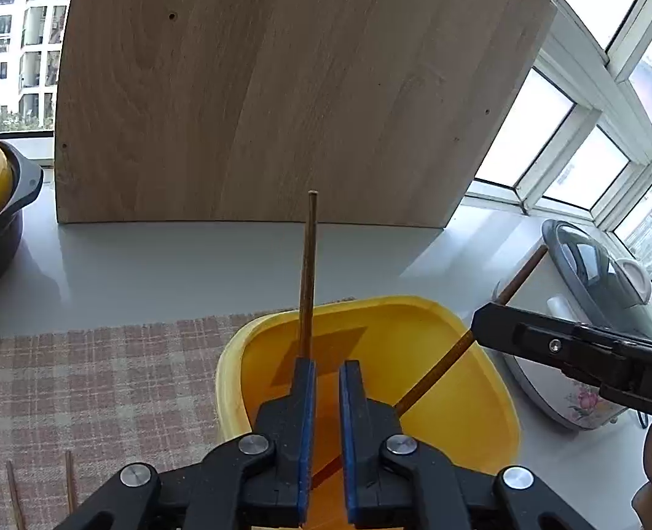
distance camera the checked pink cloth at (16,396)
A rough figure will do. Answer in a sentence.

The camera sees the checked pink cloth at (16,396) at a depth of 19cm.

The wooden board at (285,57): more than 80cm from the lens or not?

no

Looking at this photo, what's the depth of the yellow plastic bin at (472,379)? A rough figure will do. Answer in a sentence.

Judging by eye, the yellow plastic bin at (472,379) is 20cm from the camera.

How far back from the lens is the spot at pixel (129,413)? A rough figure will do. Answer in a sentence.

The distance from the camera to the spot at pixel (129,413) is 23cm.

For this image, determine the depth of the spot at pixel (365,86). A rough figure will do. Answer in a sentence.

Judging by eye, the spot at pixel (365,86) is 37cm from the camera.

What's the camera depth reading for the spot at pixel (530,107)? A rough figure will do. Answer in a sentence.

The camera is separated from the spot at pixel (530,107) by 69cm.

